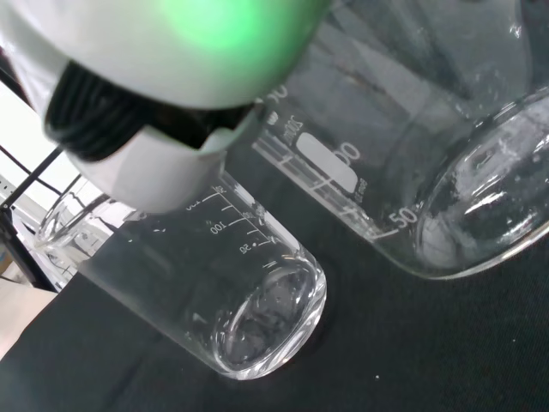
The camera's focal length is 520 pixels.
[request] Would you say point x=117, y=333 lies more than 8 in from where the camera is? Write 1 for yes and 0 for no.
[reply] 1
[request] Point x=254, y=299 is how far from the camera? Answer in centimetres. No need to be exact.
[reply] 22 cm.
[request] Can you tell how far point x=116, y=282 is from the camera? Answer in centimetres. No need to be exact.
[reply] The depth is 19 cm.
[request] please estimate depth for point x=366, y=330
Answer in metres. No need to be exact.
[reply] The depth is 0.19 m.
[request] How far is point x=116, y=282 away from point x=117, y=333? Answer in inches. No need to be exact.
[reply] About 6 in, straight-line.
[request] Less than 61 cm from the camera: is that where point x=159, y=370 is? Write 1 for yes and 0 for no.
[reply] 1
